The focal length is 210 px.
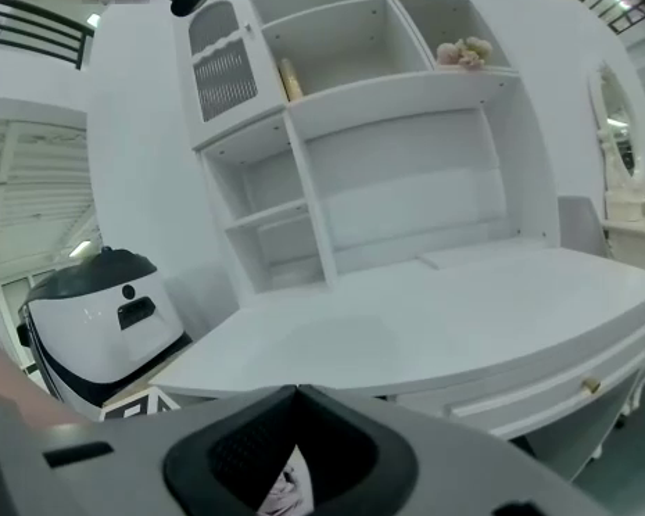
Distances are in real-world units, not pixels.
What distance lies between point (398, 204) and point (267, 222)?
460 mm

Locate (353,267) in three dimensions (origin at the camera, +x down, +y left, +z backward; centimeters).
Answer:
(3.2, -11.3, -77.4)

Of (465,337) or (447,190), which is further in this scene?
(447,190)

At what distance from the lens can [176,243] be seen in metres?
0.87

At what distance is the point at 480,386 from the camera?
7.22 inches

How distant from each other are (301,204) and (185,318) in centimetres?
90.1

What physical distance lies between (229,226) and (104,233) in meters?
1.19

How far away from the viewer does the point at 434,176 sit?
69.4 centimetres

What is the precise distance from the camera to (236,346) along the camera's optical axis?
0.35m

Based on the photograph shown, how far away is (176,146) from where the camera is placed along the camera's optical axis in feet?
2.59

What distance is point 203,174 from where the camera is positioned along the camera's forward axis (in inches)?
21.26

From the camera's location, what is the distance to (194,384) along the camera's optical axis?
0.24m

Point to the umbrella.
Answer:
[289,488]

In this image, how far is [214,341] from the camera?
38.6 cm

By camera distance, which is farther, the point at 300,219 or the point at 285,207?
the point at 300,219

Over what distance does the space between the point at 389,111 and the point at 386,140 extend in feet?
0.33

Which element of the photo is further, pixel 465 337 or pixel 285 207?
pixel 285 207

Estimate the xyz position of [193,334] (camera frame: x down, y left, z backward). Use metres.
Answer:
(0.402, 0.688, -0.942)
